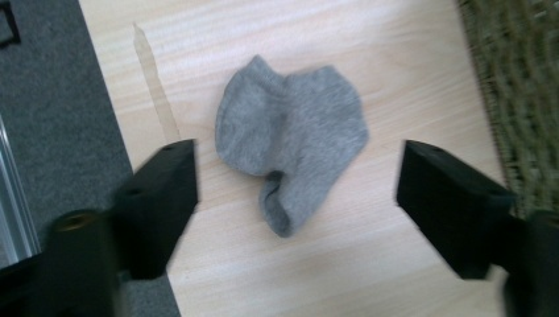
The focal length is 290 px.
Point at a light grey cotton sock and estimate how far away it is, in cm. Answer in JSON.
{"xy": [292, 135], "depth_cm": 16.4}
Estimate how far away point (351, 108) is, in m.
0.17
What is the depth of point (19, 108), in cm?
80.4
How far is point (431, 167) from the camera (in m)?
0.09
